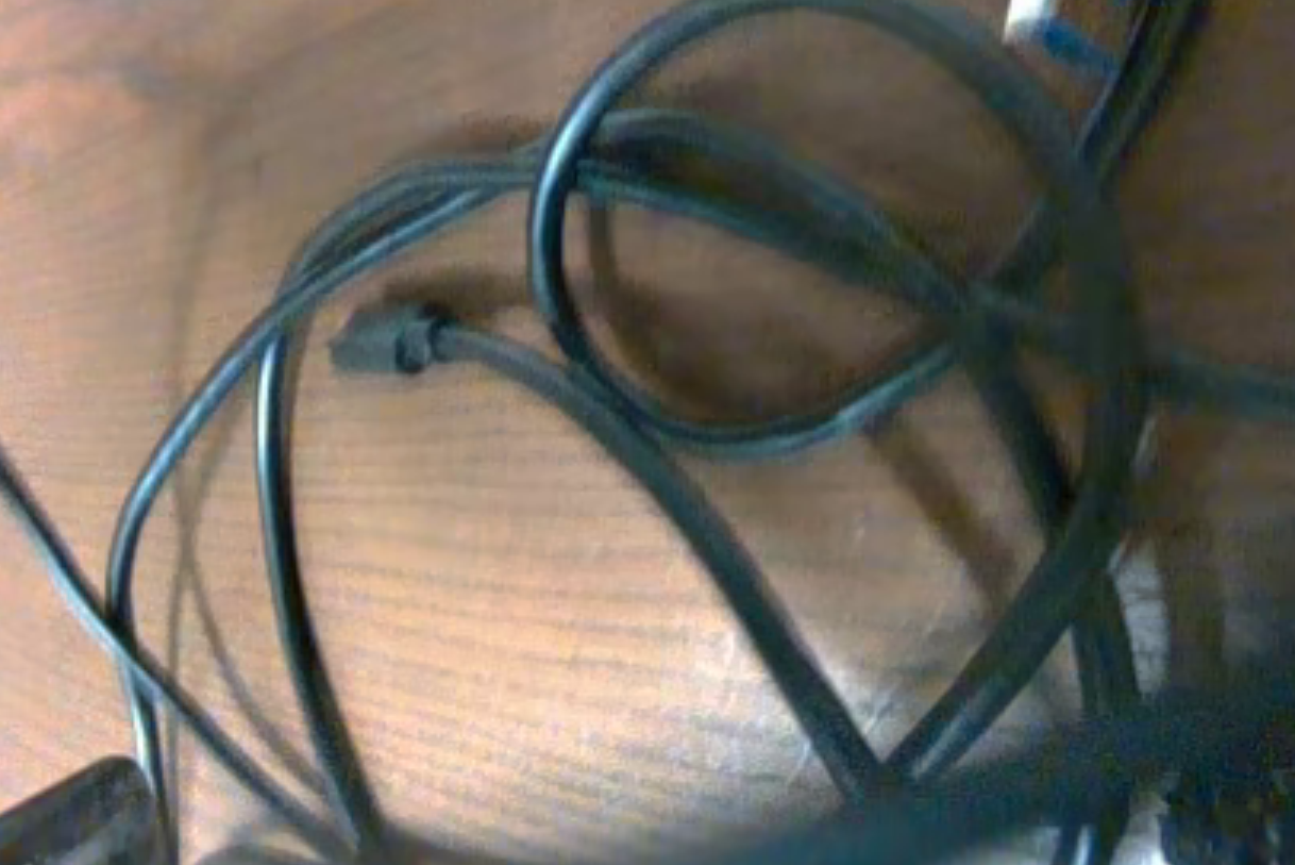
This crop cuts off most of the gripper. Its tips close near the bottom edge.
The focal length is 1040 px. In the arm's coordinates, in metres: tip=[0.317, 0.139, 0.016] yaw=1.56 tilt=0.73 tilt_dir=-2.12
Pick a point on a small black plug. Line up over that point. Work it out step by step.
Small black plug: pixel (397, 336)
Going straight down, the gripper lands at: (815, 761)
Gap right in the picture ~ -0.068 m
Gap up in the picture ~ 0.050 m
Picture right, in the arm's axes = (cos(yaw), sin(yaw)) = (cos(1.56), sin(1.56)) = (0.011, 1.000)
Picture up, in the arm's axes = (-sin(yaw), cos(yaw)) = (-1.000, 0.011)
Move = gap right * picture right + gap up * picture up = -0.068 * (0.011, 1.000) + 0.050 * (-1.000, 0.011) = (-0.051, -0.067) m
Target = tip + move = (0.317, 0.139) + (-0.051, -0.067) = (0.266, 0.072) m
Distance to move = sqrt((-0.051)**2 + (-0.067)**2) = 0.084 m
Lined up before the move (within 0.02 m)? 0.084 >= 0.02, so no
